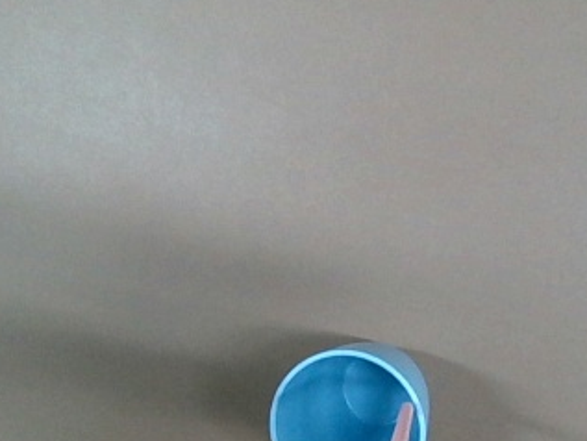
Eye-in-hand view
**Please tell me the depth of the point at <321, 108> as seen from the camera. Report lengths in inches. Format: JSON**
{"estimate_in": 18.0}

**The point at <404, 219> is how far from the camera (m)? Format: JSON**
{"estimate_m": 0.442}

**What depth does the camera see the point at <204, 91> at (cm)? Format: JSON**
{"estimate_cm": 48.0}

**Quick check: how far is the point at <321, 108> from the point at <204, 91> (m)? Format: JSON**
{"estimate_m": 0.077}

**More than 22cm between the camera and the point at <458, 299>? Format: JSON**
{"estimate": true}

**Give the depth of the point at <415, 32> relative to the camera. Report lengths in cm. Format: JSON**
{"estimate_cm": 44.2}

